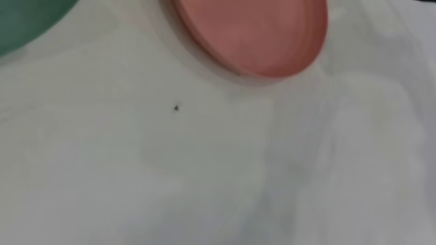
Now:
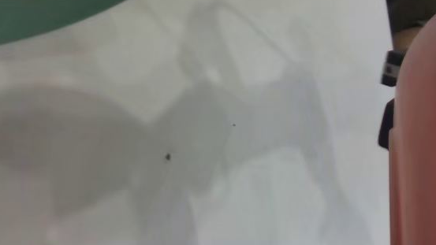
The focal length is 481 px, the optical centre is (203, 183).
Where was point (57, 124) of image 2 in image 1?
[76, 98]
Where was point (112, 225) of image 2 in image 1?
[132, 166]
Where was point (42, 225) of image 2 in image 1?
[77, 170]
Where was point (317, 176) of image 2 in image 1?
[333, 108]
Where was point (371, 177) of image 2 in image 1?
[404, 101]
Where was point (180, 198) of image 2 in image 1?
[188, 141]
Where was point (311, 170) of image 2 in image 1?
[325, 103]
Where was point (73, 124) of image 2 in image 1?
[89, 97]
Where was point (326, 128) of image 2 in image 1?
[339, 64]
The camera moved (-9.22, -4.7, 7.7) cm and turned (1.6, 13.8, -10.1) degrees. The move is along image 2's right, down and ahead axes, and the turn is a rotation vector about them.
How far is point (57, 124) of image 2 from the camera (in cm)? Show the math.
In image 1: (76, 98)
Lens distortion: small
Without the rotation = (76, 98) rotated by (-1.6, -13.8, 10.1) degrees = (-39, 71)
Disparity in x = -39 - 57 = -96 px
Pixels from centre = -39 - 203 = -242 px
Depth = (focal length * move right - pixels from centre * move ahead) / disparity = (481 * (-9.22) - (-242) * 7.7) / (-96) = (-4434.82 - (-1863.4)) / (-96) = -2571.42 / (-96) = 26.8 cm
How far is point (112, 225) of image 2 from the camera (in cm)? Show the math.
In image 1: (132, 166)
Lens distortion: small
Without the rotation = (132, 166) rotated by (-1.6, -13.8, 10.1) degrees = (11, 155)
Disparity in x = 11 - 112 = -101 px
Pixels from centre = 11 - 203 = -192 px
Depth = (focal length * move right - pixels from centre * move ahead) / disparity = (481 * (-9.22) - (-192) * 7.7) / (-101) = (-4434.82 - (-1478.4)) / (-101) = -2956.42 / (-101) = 29.3 cm
